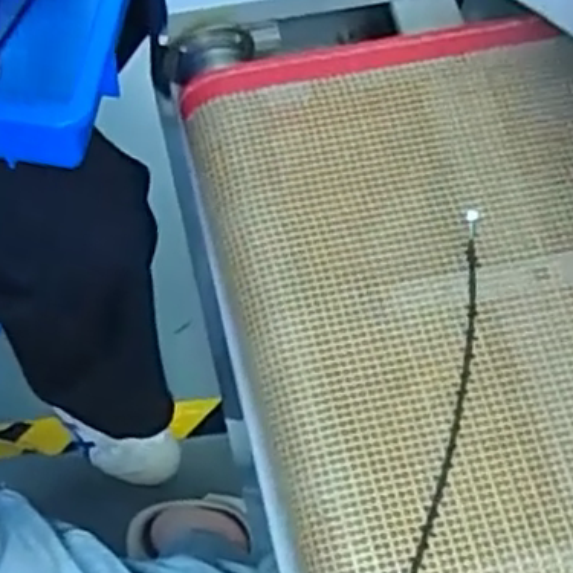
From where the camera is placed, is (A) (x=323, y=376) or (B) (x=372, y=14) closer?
(A) (x=323, y=376)

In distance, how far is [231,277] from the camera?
2.003 feet

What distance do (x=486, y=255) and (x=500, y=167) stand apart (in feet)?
0.216

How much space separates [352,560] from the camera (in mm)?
538

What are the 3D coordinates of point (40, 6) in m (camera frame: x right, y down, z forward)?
(-0.178, -0.203, 0.685)

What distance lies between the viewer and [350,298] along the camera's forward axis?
604 mm

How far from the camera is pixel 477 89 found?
66.7 centimetres

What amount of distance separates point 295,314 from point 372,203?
87 mm

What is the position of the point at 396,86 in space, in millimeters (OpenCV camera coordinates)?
(70, -132, 655)

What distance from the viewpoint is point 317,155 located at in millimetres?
628

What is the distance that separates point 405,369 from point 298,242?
0.103 metres

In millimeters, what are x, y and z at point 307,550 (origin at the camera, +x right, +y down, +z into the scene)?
(11, 146, 543)

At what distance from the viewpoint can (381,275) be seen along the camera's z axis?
609mm

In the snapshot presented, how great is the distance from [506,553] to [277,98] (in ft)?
1.016

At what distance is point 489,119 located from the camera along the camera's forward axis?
656 mm

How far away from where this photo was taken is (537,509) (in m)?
0.553

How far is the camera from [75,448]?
110.6 centimetres

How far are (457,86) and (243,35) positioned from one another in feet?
0.482

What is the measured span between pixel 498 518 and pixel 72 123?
1.071 feet
